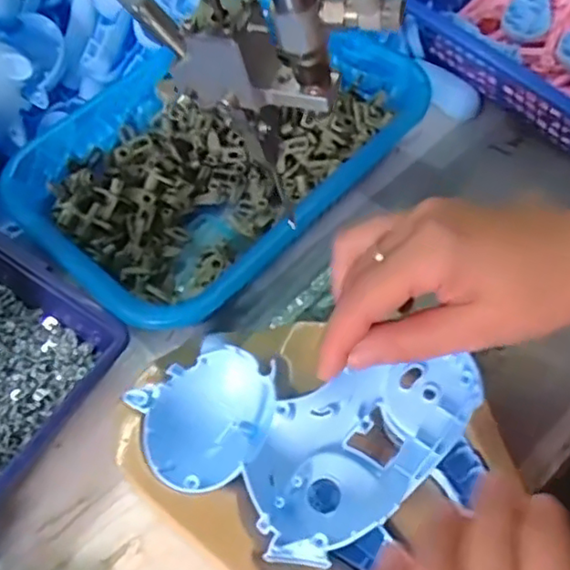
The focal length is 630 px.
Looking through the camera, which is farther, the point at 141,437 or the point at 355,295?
the point at 141,437

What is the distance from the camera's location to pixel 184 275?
42.1 centimetres

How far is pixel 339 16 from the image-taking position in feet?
0.58

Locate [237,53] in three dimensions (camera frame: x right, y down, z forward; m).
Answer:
(-0.015, -0.072, 0.197)

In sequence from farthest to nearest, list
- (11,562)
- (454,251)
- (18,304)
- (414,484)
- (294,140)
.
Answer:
1. (294,140)
2. (18,304)
3. (11,562)
4. (414,484)
5. (454,251)

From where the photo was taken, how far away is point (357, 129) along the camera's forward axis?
1.393 feet

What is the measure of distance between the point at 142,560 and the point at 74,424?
0.307 ft

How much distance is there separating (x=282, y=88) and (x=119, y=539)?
0.25m

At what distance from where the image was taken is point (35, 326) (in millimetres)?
381

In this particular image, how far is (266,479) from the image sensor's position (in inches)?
11.92

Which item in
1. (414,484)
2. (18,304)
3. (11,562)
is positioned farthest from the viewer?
(18,304)

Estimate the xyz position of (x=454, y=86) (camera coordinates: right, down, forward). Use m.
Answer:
(0.129, -0.151, 0.481)

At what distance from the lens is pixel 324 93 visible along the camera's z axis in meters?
0.20

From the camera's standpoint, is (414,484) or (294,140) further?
(294,140)

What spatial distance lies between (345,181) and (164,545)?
23.9 centimetres

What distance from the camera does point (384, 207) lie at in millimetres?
441

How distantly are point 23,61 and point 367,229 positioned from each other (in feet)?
0.92

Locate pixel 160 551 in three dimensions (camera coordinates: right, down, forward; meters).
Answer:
(-0.066, 0.141, 0.328)

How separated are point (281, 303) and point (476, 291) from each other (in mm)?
166

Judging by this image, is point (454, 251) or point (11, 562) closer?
point (454, 251)

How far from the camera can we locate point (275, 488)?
0.30 metres

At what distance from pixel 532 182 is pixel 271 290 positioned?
200 mm

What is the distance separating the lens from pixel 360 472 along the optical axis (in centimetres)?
29.9
